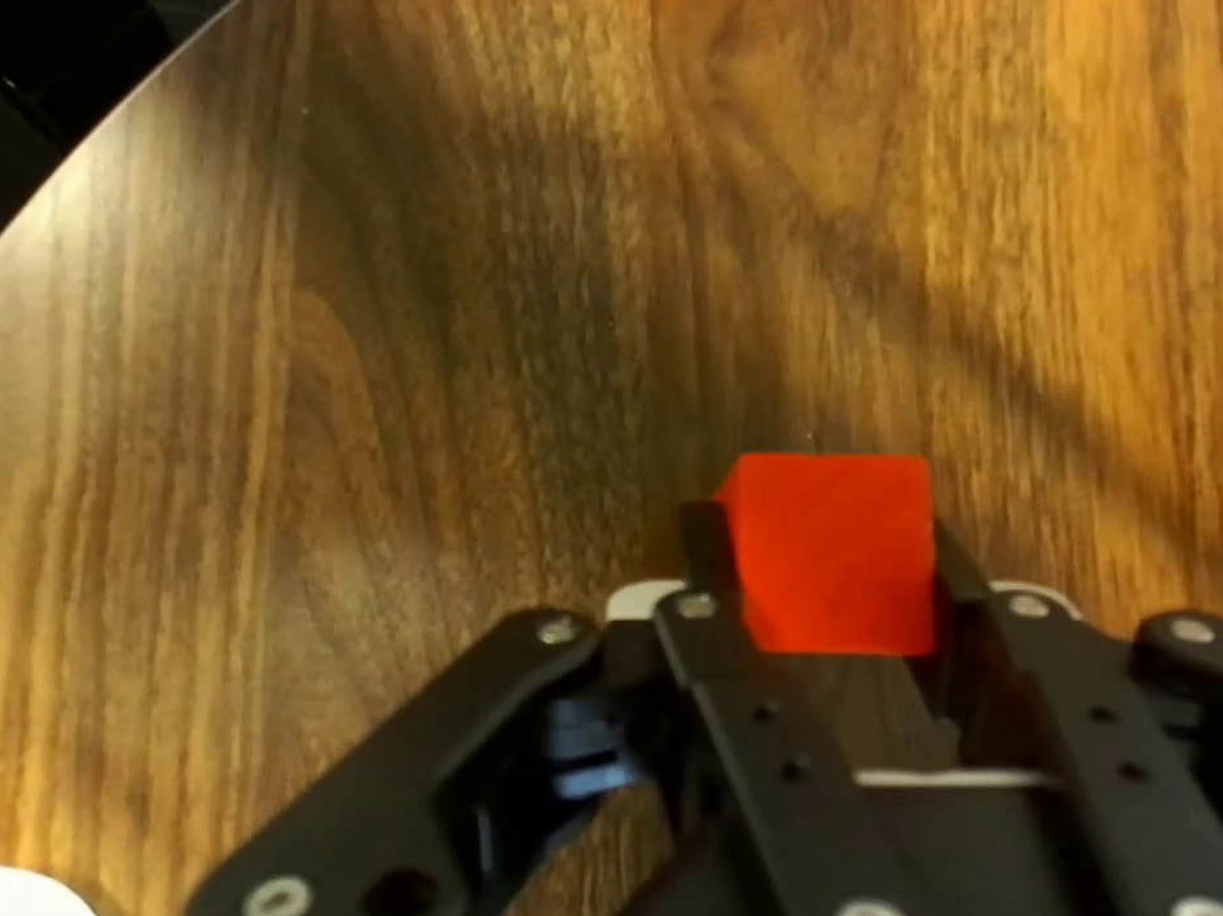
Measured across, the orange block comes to 3.0cm.
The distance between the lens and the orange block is 14.3cm.
